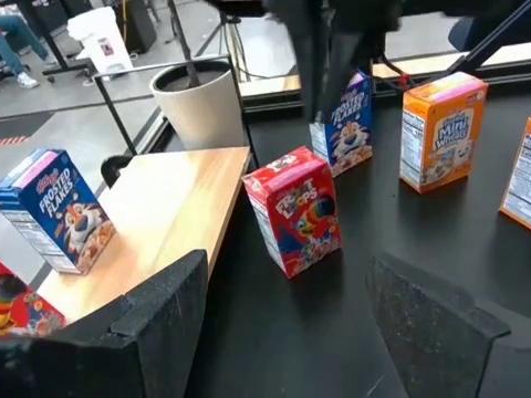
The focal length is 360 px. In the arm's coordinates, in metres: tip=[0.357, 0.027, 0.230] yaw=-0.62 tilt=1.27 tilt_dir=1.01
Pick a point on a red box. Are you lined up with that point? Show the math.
Red box: pixel (290, 189)
Spot straight below the gripper: below the image
Offset right in the image: about -0.002 m
Offset up in the image: about 0.189 m
Image right, in the arm's axes = (cos(yaw), sin(yaw)) = (cos(-0.62), sin(-0.62)) = (0.814, -0.581)
Image up, in the arm's axes = (-sin(yaw), cos(yaw)) = (0.581, 0.814)
Move = offset right * image right + offset up * image up = -0.002 * (0.814, -0.581) + 0.189 * (0.581, 0.814) = (0.108, 0.155) m
Target = tip + move = (0.357, 0.027) + (0.108, 0.155) = (0.465, 0.182) m
Distance to move = sqrt(0.108^2 + 0.155^2) = 0.189 m
Lined up (within 0.02 m)? 0.189 >= 0.02, so no
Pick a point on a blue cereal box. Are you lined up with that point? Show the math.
Blue cereal box: pixel (44, 199)
Spot straight below the gripper: below the image
Offset right in the image: about -0.239 m
Offset up in the image: about 0.203 m
Image right, in the arm's axes = (cos(yaw), sin(yaw)) = (cos(-0.62), sin(-0.62)) = (0.814, -0.581)
Image up, in the arm's axes = (-sin(yaw), cos(yaw)) = (0.581, 0.814)
Move = offset right * image right + offset up * image up = -0.239 * (0.814, -0.581) + 0.203 * (0.581, 0.814) = (-0.077, 0.304) m
Target = tip + move = (0.357, 0.027) + (-0.077, 0.304) = (0.280, 0.331) m
Distance to move = sqrt((-0.077)^2 + 0.304^2) = 0.314 m
Lined up (within 0.02 m)? 0.314 >= 0.02, so no
